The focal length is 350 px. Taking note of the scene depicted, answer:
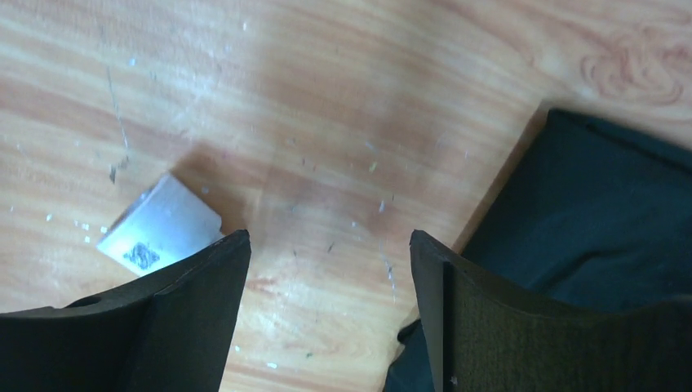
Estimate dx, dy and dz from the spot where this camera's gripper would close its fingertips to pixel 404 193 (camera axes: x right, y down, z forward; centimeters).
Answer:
(3.4, -1.9, 1.0)

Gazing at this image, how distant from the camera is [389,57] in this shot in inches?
5.07

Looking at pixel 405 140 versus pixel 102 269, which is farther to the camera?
pixel 102 269

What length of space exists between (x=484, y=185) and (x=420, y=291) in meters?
0.060

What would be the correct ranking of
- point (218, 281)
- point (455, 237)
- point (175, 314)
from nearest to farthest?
point (175, 314)
point (218, 281)
point (455, 237)

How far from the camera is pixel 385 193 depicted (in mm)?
159

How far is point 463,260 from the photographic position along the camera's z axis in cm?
10.7

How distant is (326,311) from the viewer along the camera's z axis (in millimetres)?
197

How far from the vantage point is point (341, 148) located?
0.481 ft

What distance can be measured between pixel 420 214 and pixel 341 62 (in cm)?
7.8

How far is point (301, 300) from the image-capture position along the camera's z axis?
19.2cm

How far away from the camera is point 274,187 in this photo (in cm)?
15.5

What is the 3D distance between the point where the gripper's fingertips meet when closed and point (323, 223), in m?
0.018

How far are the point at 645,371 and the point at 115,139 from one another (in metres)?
0.168

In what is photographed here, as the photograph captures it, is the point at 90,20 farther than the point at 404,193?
No

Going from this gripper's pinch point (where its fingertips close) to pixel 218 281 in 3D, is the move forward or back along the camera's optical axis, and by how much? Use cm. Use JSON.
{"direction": "back", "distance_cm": 3.7}

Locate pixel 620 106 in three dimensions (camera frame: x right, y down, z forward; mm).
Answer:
(113, -35, 141)

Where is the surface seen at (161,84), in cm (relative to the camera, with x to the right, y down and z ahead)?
(-6.8, -4.1, 13.1)

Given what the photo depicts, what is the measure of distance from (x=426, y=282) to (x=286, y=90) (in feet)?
0.287

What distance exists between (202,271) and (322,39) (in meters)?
0.088

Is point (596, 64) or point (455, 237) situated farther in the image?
point (455, 237)

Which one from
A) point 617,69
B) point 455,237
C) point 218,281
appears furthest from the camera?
point 455,237

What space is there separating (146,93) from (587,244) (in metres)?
0.201

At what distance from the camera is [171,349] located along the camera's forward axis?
8.3 centimetres

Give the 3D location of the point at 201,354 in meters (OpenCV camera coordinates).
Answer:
(-0.041, 0.046, 0.100)

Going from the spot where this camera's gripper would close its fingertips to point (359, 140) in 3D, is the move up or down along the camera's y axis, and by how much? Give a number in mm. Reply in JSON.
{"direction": "up", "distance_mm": 41}

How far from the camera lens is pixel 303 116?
0.139 meters
